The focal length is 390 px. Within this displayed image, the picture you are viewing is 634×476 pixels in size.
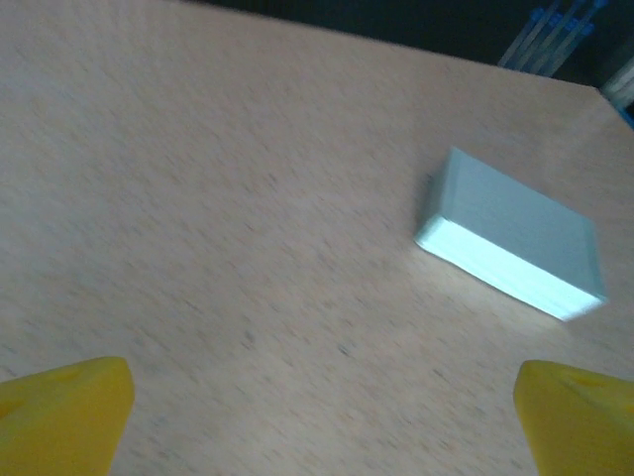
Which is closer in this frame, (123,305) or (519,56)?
(123,305)

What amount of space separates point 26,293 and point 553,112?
0.69m

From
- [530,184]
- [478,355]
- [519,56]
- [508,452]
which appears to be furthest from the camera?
[519,56]

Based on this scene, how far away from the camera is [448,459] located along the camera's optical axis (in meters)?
0.24

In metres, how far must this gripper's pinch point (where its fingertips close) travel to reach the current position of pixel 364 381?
0.17

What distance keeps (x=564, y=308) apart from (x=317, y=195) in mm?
235

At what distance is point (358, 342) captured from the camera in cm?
26.9

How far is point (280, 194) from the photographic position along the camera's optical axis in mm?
323

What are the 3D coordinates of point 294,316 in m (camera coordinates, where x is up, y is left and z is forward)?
(-0.054, 0.015, 0.264)

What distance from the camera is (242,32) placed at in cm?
44.4

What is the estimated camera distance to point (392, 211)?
0.35 meters

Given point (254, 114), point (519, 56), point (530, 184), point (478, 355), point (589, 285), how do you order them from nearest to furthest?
point (478, 355) < point (589, 285) < point (254, 114) < point (530, 184) < point (519, 56)

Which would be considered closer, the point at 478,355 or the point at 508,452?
the point at 508,452

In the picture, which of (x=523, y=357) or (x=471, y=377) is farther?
(x=523, y=357)

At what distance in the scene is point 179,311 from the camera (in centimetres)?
24.1

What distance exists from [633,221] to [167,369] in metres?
0.56

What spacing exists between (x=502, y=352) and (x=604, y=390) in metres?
0.26

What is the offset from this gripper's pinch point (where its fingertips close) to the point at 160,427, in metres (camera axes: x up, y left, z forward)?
(-0.067, 0.084, 0.111)

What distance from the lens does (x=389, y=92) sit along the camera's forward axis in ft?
1.54

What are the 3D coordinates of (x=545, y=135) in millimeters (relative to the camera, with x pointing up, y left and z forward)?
(144, -323, 541)

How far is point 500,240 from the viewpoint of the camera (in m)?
0.31

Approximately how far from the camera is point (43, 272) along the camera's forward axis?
22.9 centimetres

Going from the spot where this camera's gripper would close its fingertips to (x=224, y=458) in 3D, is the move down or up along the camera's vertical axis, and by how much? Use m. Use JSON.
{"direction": "down", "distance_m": 0.084}

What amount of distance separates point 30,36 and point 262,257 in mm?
289

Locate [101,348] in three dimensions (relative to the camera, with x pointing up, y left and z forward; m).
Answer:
(-0.063, 0.122, 0.216)

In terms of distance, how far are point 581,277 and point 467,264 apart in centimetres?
9.3

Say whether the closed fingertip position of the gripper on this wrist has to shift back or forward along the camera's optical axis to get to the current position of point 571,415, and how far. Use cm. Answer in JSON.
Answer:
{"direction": "back", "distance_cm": 1.9}
